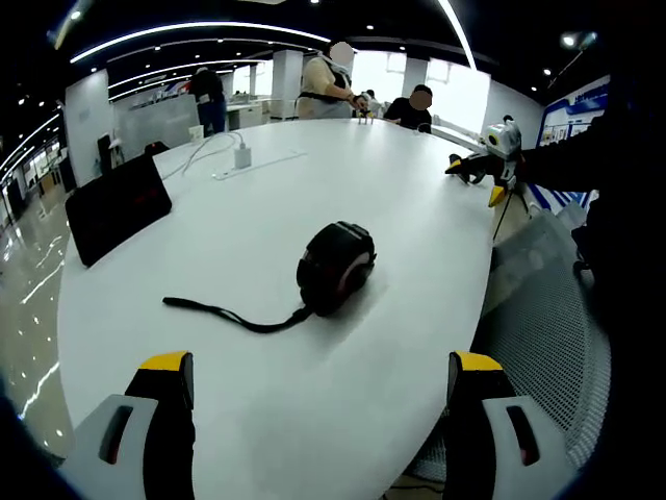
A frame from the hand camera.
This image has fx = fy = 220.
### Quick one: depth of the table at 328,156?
~65.9 centimeters.

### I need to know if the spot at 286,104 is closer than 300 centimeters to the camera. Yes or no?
No.

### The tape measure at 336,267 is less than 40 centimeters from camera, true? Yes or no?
Yes.

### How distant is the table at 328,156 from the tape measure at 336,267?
~57.0 centimeters.

